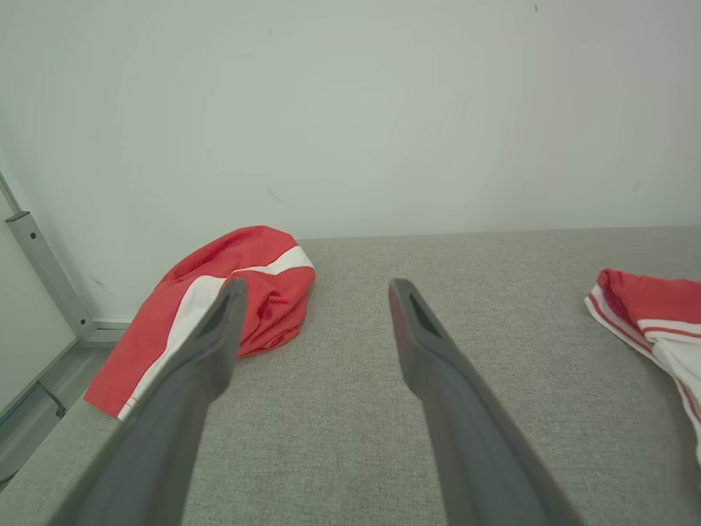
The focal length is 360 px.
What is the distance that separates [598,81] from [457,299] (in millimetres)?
392

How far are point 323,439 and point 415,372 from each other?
148 millimetres

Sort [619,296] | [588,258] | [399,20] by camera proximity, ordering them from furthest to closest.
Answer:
[399,20], [588,258], [619,296]

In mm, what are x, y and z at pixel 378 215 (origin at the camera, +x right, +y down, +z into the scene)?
(45, -77, 582)

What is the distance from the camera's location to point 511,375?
23.0 centimetres

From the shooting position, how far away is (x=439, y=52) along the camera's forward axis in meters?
0.463

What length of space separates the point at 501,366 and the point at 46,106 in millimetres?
740

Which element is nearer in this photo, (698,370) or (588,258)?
(698,370)

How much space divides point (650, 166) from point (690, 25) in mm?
176

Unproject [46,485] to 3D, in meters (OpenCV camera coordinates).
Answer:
(-0.195, 0.145, 0.205)

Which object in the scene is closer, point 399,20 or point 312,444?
point 312,444

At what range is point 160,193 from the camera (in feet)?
1.936

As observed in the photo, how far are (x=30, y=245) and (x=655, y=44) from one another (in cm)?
101.0

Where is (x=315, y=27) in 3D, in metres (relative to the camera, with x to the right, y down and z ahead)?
(-0.046, -0.313, 0.455)

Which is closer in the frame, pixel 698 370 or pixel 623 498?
pixel 623 498

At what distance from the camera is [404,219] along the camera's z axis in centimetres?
58.3

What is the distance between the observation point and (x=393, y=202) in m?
0.570

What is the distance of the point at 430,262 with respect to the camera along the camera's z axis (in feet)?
1.174

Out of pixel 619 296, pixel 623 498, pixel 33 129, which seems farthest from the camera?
pixel 33 129

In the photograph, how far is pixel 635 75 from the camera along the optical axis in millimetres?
465

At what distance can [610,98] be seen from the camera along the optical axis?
1.575 feet

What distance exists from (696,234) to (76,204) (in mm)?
906

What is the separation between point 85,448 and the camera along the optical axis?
0.222 meters
